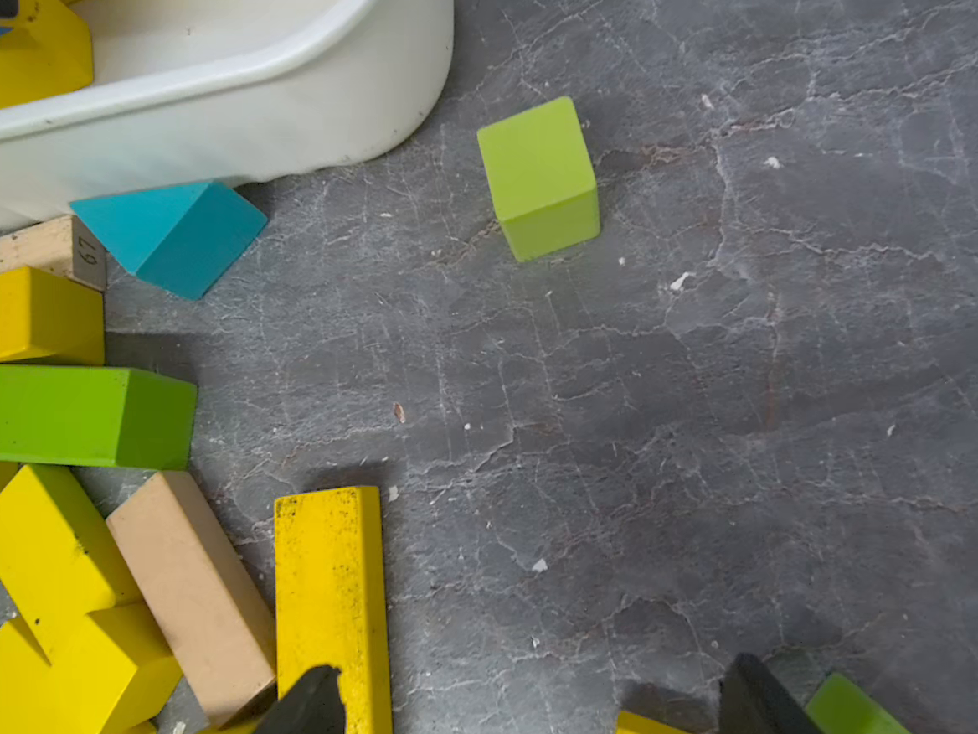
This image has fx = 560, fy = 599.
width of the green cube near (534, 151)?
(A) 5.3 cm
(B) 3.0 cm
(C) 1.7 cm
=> (B)
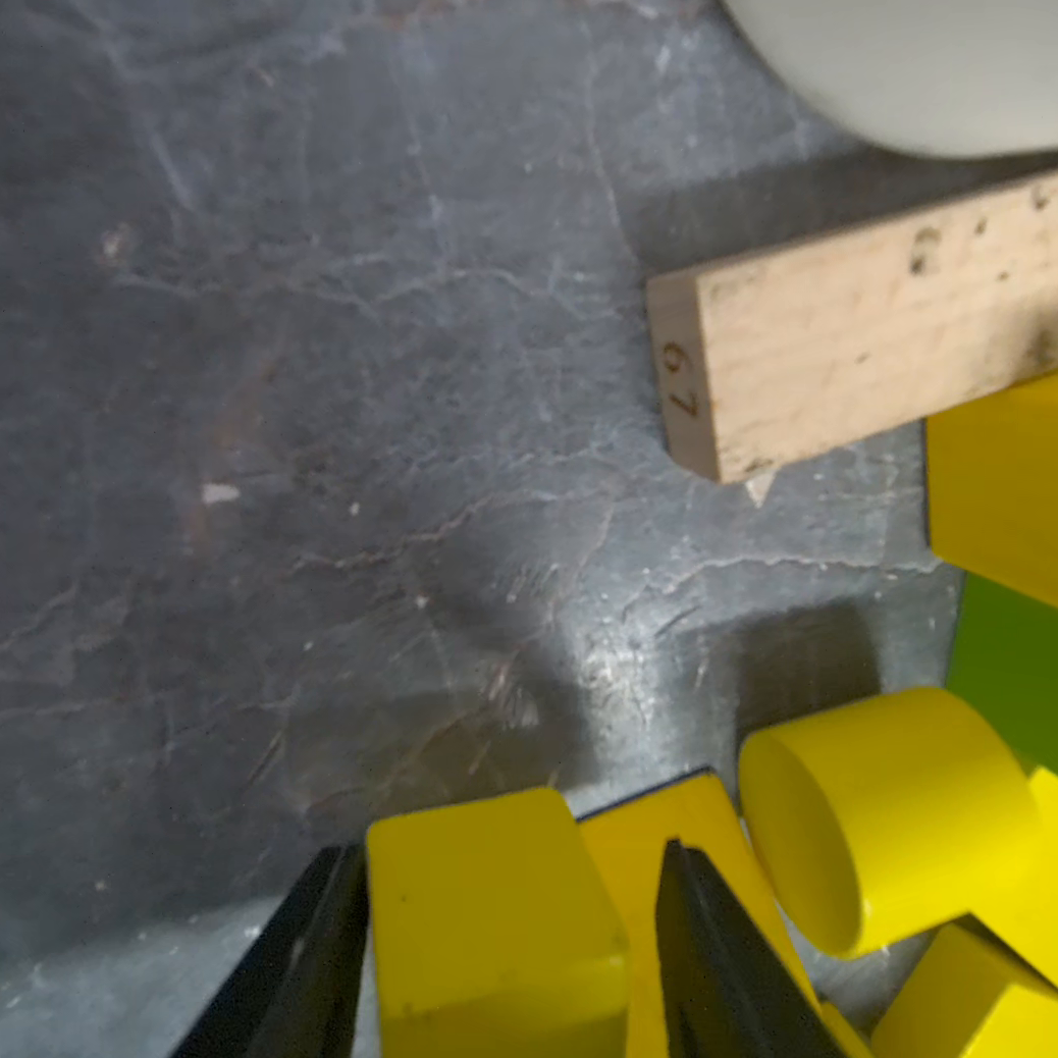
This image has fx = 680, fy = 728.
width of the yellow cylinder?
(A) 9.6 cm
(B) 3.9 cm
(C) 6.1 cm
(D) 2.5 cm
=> (B)
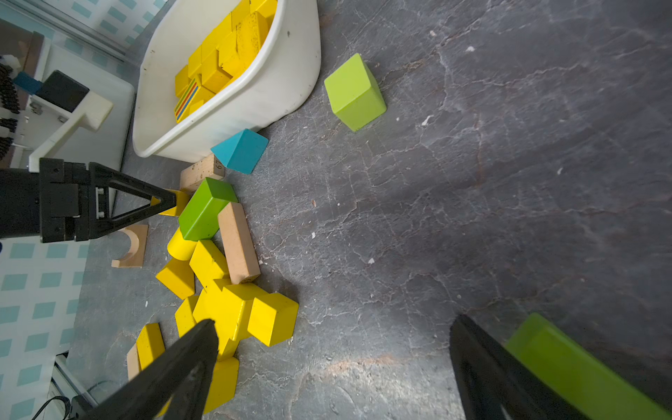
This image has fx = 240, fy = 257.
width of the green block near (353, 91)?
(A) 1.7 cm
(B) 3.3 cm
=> (B)
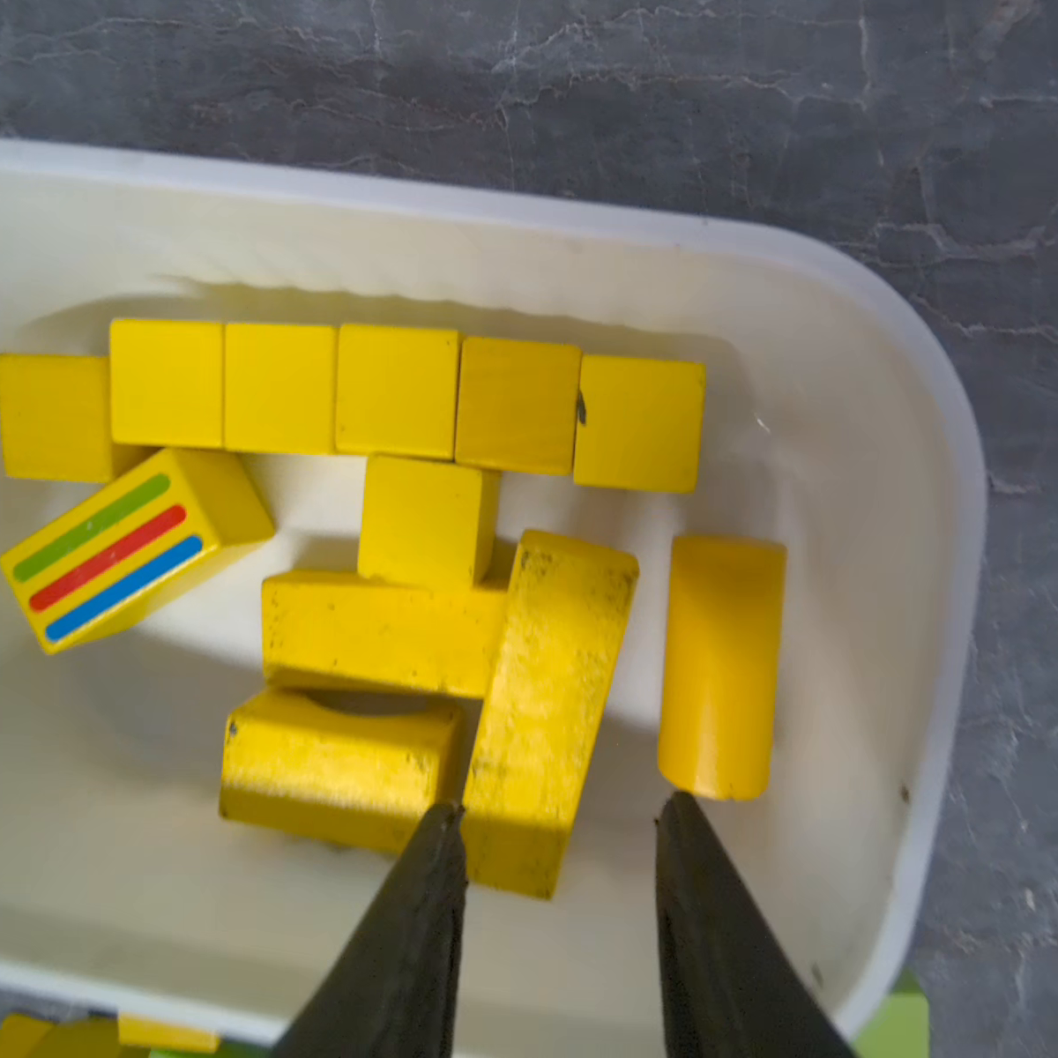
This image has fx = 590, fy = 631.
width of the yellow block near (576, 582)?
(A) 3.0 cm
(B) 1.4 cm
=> (A)
